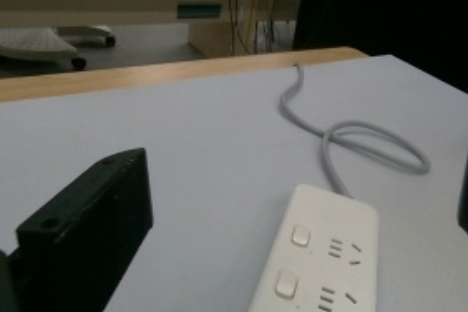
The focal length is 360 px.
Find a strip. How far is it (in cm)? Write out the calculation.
Position in the image: (321, 274)
Edges: (265, 262), (375, 266)
Size in pixels = √((375 - 265)² + (266 - 262)²) = 110 px
Actual size ≈ 7.4 cm
Distance from the camera = focal length · actual size / size in pixels = 360 · 7.4 / 110 = 24.2 cm
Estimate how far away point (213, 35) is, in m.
1.902
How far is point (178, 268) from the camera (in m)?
0.245
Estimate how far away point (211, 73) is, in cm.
52.8
